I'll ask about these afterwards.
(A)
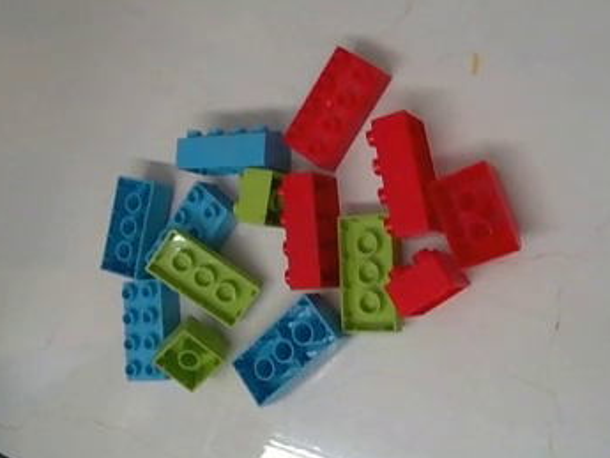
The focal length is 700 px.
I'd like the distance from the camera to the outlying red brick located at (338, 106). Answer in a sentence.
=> It's about 0.388 m away.
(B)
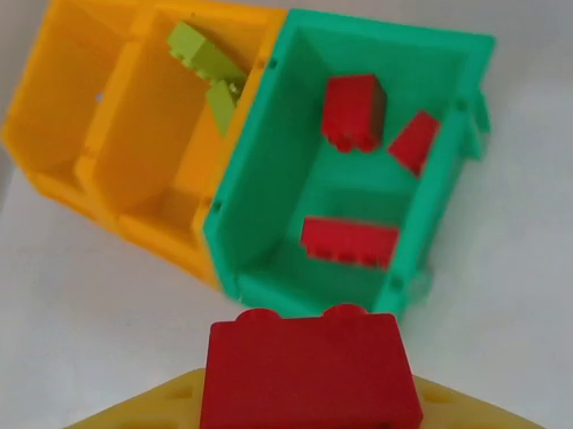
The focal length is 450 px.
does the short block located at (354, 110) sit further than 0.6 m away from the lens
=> no
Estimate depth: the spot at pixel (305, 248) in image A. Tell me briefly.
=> Around 0.377 m.
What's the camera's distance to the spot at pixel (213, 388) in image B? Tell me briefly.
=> 0.064 m from the camera.
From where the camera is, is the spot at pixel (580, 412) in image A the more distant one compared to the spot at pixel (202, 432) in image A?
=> no
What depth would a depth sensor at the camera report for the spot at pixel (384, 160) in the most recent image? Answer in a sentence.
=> That's 0.302 m.
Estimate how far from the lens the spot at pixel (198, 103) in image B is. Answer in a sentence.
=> It's 0.381 m away.
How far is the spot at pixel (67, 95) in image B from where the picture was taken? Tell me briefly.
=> 0.416 m.
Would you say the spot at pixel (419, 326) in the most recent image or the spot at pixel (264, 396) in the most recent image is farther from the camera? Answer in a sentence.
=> The farther one is the spot at pixel (419, 326) in the most recent image.
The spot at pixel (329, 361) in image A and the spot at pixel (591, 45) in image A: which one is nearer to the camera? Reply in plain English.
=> The spot at pixel (591, 45) in image A, by the look of it.
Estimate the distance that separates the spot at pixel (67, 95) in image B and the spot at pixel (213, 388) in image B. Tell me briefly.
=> About 0.419 m.
